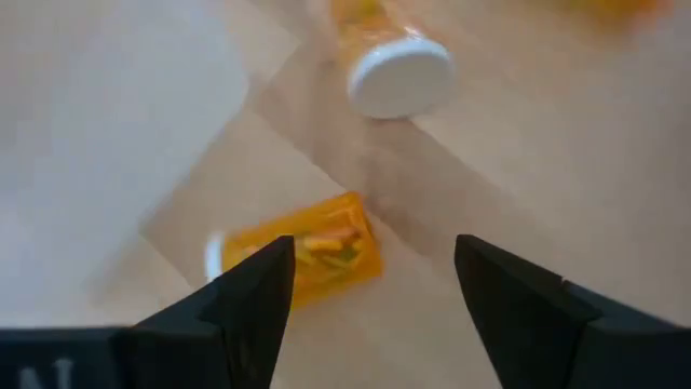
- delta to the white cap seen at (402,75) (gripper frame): 13 millimetres right; 51 millimetres up; 58 millimetres forward.
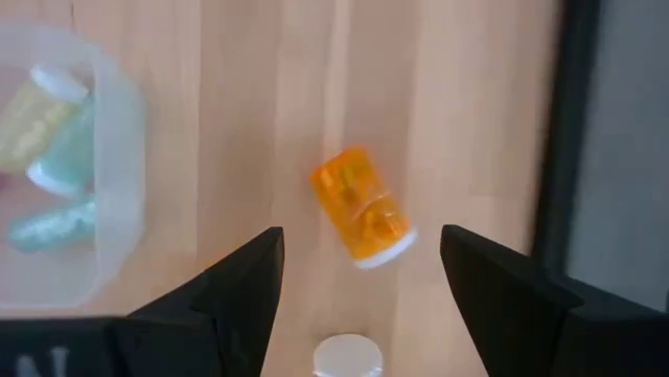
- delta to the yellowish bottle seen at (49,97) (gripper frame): 176 millimetres left; 37 millimetres up; 106 millimetres forward.
